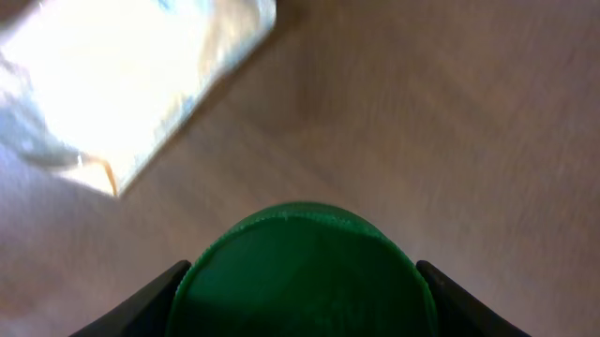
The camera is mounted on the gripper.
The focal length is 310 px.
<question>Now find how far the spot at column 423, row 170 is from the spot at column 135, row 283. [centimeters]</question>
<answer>25.7 cm.</answer>
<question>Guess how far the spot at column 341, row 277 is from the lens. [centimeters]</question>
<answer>7.0 cm.</answer>
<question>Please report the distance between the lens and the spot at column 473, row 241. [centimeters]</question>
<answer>23.6 cm.</answer>
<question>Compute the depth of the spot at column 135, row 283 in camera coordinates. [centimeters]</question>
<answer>26.0 cm.</answer>
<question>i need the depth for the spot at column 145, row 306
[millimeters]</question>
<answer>65 mm.</answer>
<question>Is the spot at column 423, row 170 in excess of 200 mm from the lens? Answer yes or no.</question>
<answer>Yes.</answer>
